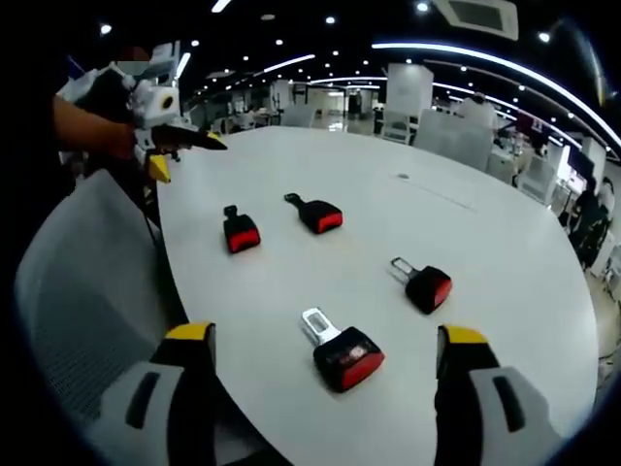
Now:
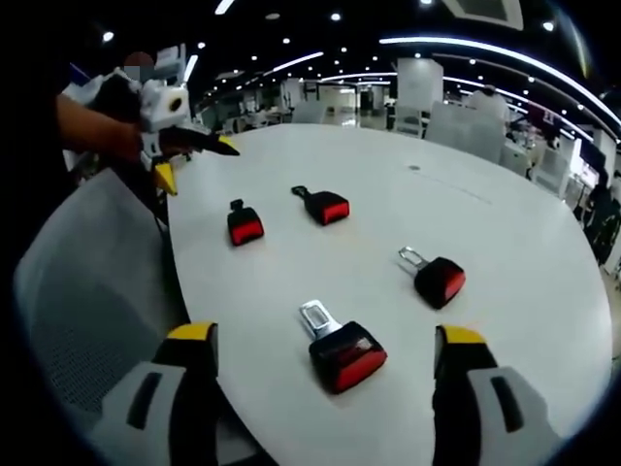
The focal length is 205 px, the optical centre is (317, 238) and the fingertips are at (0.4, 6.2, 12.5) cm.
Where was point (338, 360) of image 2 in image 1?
[341, 363]
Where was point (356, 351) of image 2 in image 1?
[357, 354]
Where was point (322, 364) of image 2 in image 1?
[326, 367]
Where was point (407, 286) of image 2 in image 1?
[398, 294]
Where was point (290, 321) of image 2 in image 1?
[292, 328]
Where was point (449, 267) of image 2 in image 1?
[437, 275]
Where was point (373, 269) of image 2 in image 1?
[366, 277]
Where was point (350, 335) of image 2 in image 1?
[351, 339]
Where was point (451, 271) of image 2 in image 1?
[439, 279]
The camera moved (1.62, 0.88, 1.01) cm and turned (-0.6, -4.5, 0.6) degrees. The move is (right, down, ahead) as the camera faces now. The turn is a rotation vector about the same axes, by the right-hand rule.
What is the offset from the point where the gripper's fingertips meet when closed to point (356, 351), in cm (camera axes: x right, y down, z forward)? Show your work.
In image 1: (357, 354)
Lens distortion: too large to triangulate
Estimated depth ≈ 13.2 cm
Right of the camera ≈ 2.8 cm
Down from the camera ≈ 8.3 cm
Offset = (right, down, depth) - fingertips = (2.8, 8.3, 13.2) - (0.4, 6.2, 12.5) = (2.4, 2.1, 0.7) cm
Between the fingers? no
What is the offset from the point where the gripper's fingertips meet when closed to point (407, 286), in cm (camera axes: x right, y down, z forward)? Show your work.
In image 1: (398, 294)
Lens distortion: small
With the camera's turn undone = (398, 294) rotated by (0.6, 4.5, -0.6) degrees = (418, 293)
Parallax in x = 418 - 407 = 11 px
Pixels from centre = 418 - 317 = 101 px
Depth = (focal length · move right - pixels from centre · move ahead) / parallax = (205 · 1.62 - 101 · 1.01) / 11 = (332.1 - 102.01) / 11 = 230.09 / 11 = 20.9 cm
Right of the camera ≈ 9.9 cm
Down from the camera ≈ 5.4 cm
Offset = (right, down, depth) - fingertips = (9.9, 5.4, 20.9) - (0.4, 6.2, 12.5) = (9.5, -0.8, 8.4) cm
Between the fingers? no
